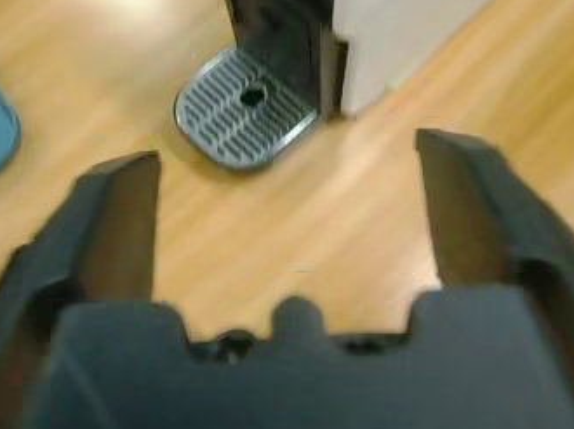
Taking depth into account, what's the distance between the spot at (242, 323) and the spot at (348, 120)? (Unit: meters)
Roughly 0.161 m in a straight line.
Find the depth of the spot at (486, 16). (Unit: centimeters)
It's 39.9 cm away.
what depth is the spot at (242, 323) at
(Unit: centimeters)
It's roughly 32.5 cm from the lens.
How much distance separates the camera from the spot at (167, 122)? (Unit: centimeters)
Somewhere near 37.3 cm.
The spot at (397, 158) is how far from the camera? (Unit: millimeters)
It's about 360 mm away.
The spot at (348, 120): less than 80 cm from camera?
Yes
